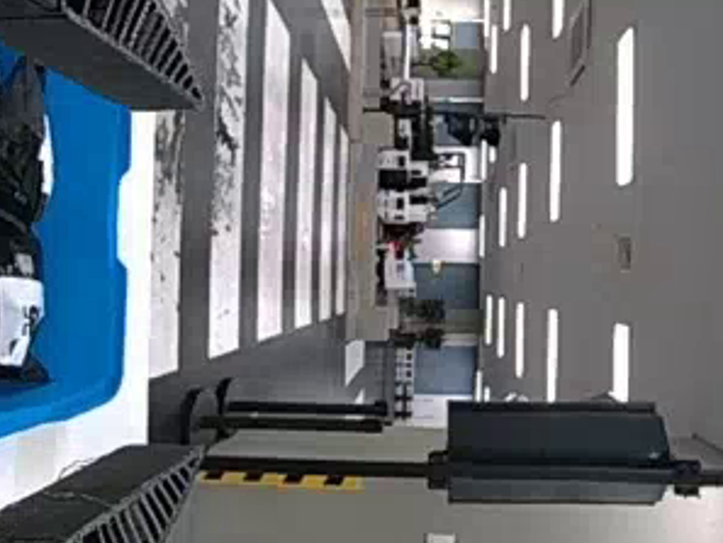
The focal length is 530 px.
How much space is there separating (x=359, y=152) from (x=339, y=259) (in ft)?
5.31

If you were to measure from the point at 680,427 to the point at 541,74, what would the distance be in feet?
17.54

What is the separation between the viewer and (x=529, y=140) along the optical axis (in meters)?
7.65

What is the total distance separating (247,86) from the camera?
10.125ft

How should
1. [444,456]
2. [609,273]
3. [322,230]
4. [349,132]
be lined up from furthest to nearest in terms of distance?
[349,132] → [322,230] → [609,273] → [444,456]

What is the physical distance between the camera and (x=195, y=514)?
7.720 feet

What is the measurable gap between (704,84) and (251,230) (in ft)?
9.03

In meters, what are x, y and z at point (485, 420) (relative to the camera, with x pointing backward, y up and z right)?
(-1.685, -0.486, 0.406)

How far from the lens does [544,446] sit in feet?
5.33

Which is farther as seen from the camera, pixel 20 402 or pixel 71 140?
pixel 71 140

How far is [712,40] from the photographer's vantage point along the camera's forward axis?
280.5cm

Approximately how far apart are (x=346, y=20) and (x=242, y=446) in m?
5.51

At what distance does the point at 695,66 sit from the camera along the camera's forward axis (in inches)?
117.14

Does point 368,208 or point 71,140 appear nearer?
point 71,140

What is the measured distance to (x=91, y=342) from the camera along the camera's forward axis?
453 mm

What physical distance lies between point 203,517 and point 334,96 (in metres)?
4.42

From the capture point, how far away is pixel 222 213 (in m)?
2.71

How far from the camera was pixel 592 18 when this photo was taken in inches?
194.77

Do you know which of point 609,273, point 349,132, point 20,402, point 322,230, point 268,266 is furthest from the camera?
point 349,132

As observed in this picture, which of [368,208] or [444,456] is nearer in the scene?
[444,456]

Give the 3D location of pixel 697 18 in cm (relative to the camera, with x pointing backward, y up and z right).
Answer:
(-297.2, 151.4, 200.0)

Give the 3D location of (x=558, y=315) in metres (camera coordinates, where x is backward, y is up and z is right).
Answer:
(-5.941, -0.510, 2.291)

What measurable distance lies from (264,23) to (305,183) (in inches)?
52.60
